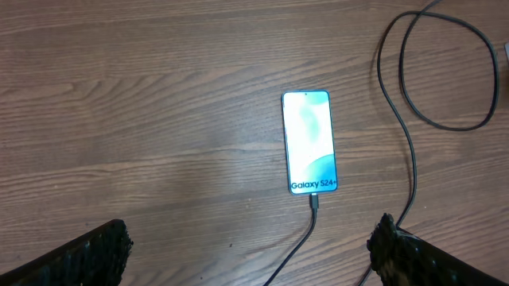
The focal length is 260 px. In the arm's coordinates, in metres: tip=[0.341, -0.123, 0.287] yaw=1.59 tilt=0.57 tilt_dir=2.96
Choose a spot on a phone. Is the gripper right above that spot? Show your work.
Phone: at (306, 104)
Going straight down, the gripper lands at: (229, 186)
Gap right in the picture ≈ 0.116 m
Gap up in the picture ≈ 0.127 m
Picture right, in the arm's axes = (cos(yaw), sin(yaw)) = (cos(1.59), sin(1.59)) = (-0.019, 1.000)
Picture up, in the arm's axes = (-sin(yaw), cos(yaw)) = (-1.000, -0.019)
Move = gap right × picture right + gap up × picture up = 0.116 × (-0.019, 1.000) + 0.127 × (-1.000, -0.019) = (-0.129, 0.114) m
Goal = tip + move = (0.341, -0.123) + (-0.129, 0.114) = (0.212, -0.009) m
Distance to move = √((-0.129)² + 0.114²) = 0.172 m
Lined up (within 0.02 m)? 0.172 ≥ 0.02, so no
